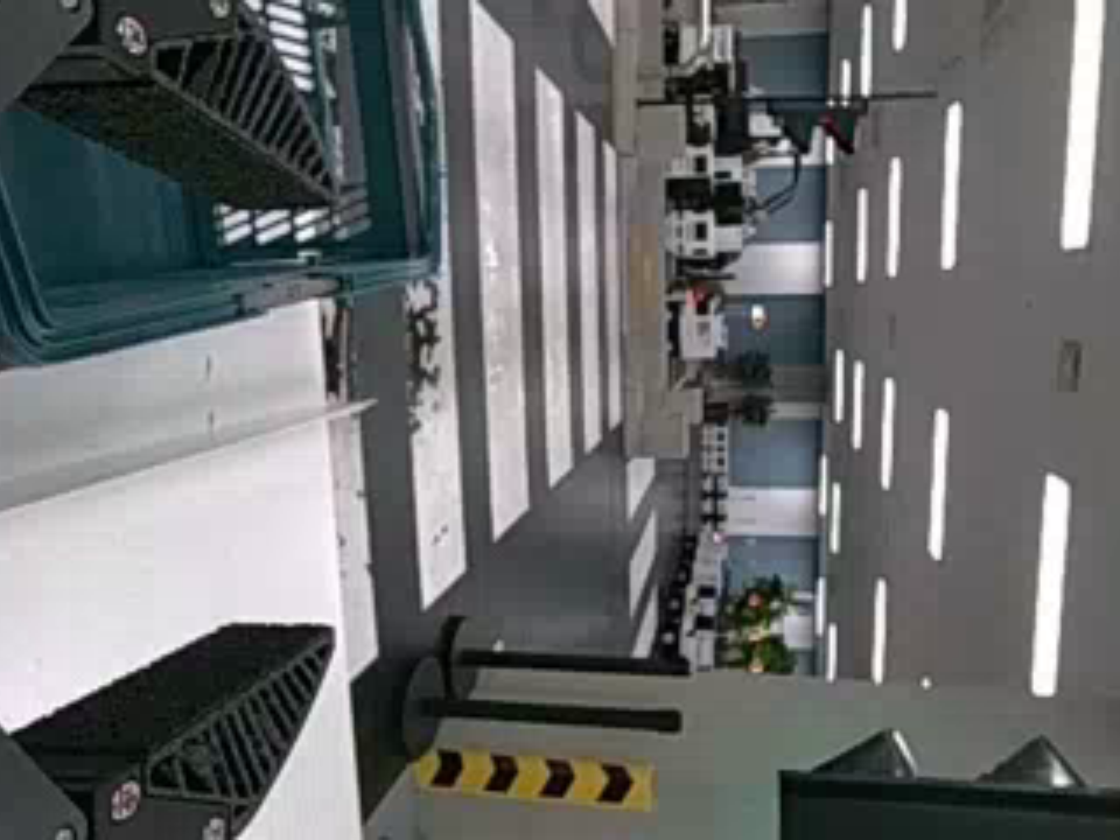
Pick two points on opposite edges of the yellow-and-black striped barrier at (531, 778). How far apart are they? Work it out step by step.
True size ≈ 77.3 cm
Opposite edges: (417, 768), (651, 790)
Size in the image = √((651 − 417)² + (790 − 768)²) = 235 px
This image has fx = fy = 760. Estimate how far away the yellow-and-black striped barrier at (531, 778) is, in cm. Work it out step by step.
Depth = focal length × true size ÷ size in the image = 760 × 77.3 ÷ 235 = 250.0 cm
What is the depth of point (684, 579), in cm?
1046.6
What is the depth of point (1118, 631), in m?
3.251
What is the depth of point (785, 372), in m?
12.127
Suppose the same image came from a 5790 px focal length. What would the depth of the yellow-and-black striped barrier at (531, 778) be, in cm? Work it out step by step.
Depth = focal length × true size ÷ size in the image = 5790 × 77.3 ÷ 235 = 1904.5 cm
